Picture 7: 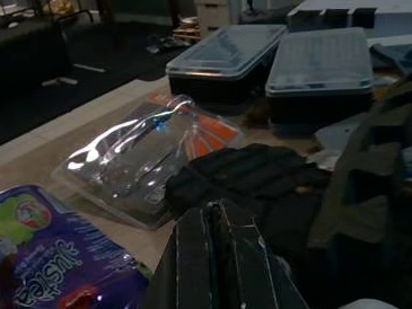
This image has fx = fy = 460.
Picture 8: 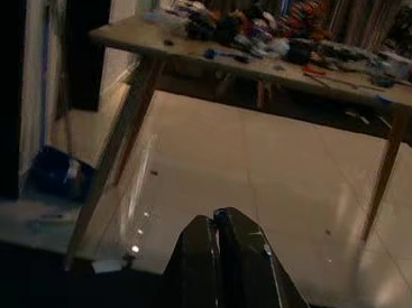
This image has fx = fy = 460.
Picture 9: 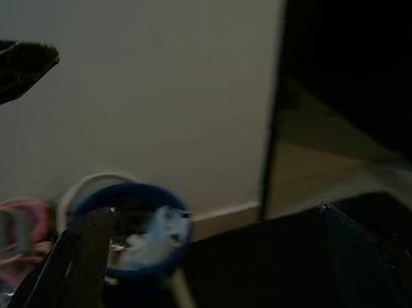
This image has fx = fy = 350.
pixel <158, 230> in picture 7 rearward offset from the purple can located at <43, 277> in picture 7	10.6 centimeters
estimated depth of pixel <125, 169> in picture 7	34.4 centimeters
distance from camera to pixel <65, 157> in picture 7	41.5 centimeters
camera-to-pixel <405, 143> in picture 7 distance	27.7 centimeters
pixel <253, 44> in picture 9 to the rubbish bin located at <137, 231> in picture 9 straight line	54.9 centimeters
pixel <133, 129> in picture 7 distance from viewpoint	38.0 centimeters
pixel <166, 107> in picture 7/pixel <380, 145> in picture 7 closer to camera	pixel <380, 145> in picture 7
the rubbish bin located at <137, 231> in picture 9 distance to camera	88.7 centimeters
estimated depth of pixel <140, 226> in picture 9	89.4 centimeters
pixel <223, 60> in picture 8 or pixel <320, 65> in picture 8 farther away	pixel <320, 65> in picture 8
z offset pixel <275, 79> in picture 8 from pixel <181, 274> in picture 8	95.4 centimeters
